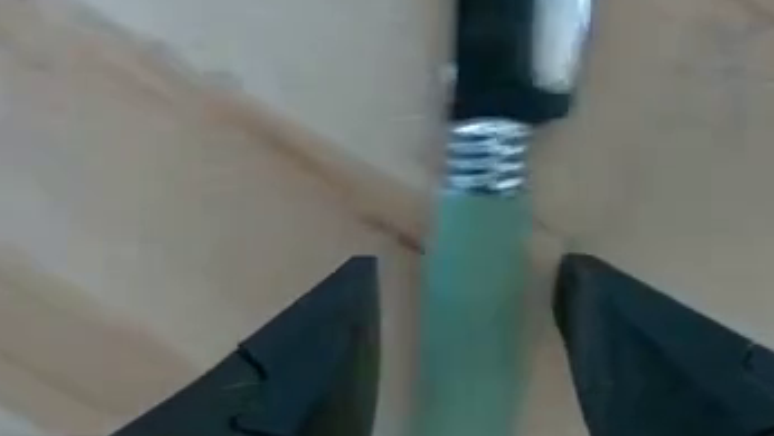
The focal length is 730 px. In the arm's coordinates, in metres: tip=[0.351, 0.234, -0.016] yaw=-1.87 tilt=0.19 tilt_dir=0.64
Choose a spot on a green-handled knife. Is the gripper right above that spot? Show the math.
Green-handled knife: at (479, 329)
Going straight down, the gripper lands at: (492, 296)
Gap right in the picture ≈ -0.001 m
Gap up in the picture ≈ 0.001 m
Picture right, in the arm's axes = (cos(yaw), sin(yaw)) = (cos(-1.87), sin(-1.87)) = (-0.295, -0.956)
Picture up, in the arm's axes = (-sin(yaw), cos(yaw)) = (0.956, -0.295)
Move = gap right × picture right + gap up × picture up = -0.001 × (-0.295, -0.956) + 0.001 × (0.956, -0.295) = (0.001, 0.001) m
Target = tip + move = (0.351, 0.234) + (0.001, 0.001) = (0.352, 0.235) m
Distance to move = √(0.001² + 0.001²) = 0.001 m
Lined up (within 0.02 m)? 0.001 < 0.02, so yes
